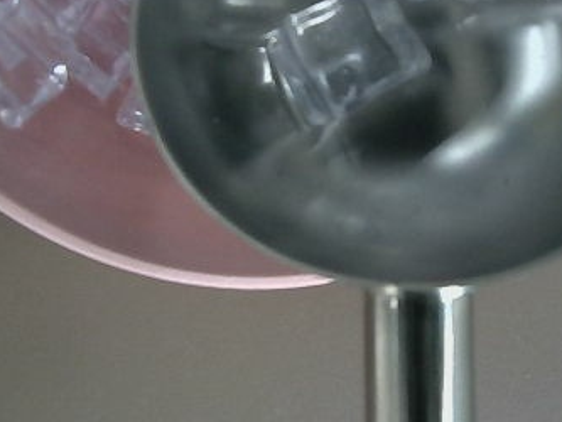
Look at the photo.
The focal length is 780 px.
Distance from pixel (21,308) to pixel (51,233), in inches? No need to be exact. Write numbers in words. Four inches.
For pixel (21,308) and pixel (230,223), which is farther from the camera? Pixel (21,308).
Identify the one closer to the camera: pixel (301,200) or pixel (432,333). Pixel (432,333).
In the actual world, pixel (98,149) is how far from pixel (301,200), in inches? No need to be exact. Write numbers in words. Four inches.
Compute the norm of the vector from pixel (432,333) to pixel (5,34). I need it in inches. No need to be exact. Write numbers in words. Six inches.
